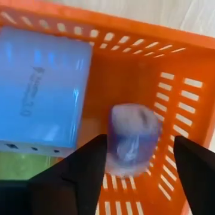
The end effector points straight at the orange tray located at [209, 53] after shifting 1.2 in to the right and 1.9 in up.
For the TCP to aim directly at the light-blue charger located at [27, 95], the required in-plane correction is 1.9 in to the left and 1.3 in up.
